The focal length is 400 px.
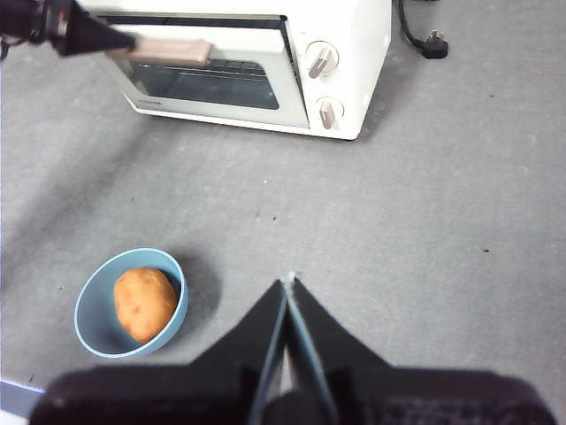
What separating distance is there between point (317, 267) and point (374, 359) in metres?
0.384

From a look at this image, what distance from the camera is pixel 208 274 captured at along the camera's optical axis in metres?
0.487

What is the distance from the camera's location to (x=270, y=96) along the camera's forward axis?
51.1cm

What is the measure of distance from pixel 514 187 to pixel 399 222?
0.141 meters

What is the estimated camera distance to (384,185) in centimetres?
50.8

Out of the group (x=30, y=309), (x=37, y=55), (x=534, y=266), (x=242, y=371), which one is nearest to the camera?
(x=242, y=371)

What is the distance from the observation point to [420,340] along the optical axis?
0.402 metres

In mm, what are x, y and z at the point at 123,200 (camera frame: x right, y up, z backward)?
(-239, 15, -575)

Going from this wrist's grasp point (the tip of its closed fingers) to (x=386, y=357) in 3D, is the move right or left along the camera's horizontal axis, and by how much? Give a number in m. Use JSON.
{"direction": "right", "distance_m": 0.097}

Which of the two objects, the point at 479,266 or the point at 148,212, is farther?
the point at 148,212

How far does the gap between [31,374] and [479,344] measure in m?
0.489

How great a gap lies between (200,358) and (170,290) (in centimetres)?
38.0

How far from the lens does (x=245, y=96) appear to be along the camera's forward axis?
0.529 meters

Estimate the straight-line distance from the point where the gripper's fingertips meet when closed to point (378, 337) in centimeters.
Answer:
30.9

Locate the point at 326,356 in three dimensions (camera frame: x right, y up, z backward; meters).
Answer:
(0.008, -0.030, -0.083)

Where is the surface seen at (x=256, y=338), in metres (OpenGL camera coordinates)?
(-0.007, -0.029, -0.090)

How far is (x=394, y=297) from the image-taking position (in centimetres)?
42.9

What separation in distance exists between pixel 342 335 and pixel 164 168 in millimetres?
548

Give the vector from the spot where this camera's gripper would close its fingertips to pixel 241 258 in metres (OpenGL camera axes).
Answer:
(-0.059, -0.032, -0.356)

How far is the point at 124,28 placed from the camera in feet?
1.518

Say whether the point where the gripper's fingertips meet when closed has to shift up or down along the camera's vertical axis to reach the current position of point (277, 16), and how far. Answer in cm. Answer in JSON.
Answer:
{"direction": "up", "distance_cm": 22.3}

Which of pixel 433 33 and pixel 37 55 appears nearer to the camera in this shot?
pixel 433 33

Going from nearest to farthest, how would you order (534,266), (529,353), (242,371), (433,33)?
1. (242,371)
2. (529,353)
3. (534,266)
4. (433,33)

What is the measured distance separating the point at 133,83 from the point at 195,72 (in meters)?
0.123

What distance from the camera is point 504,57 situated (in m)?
0.590

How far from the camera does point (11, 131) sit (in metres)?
0.710

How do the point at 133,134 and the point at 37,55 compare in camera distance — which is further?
the point at 37,55
